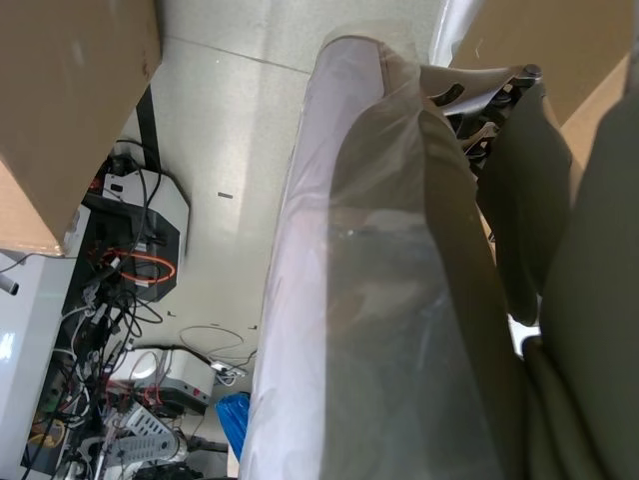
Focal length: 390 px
In camera coordinates, the spot at (297, 77) has a depth of 76.0 cm.
The nearer to the camera, of the spot at (208, 29) and the spot at (272, 210), is the spot at (208, 29).
The spot at (427, 51) appears at a camera distance of 66.1 cm.
The estimated depth of the spot at (4, 345) from the camera is 70.0 cm.
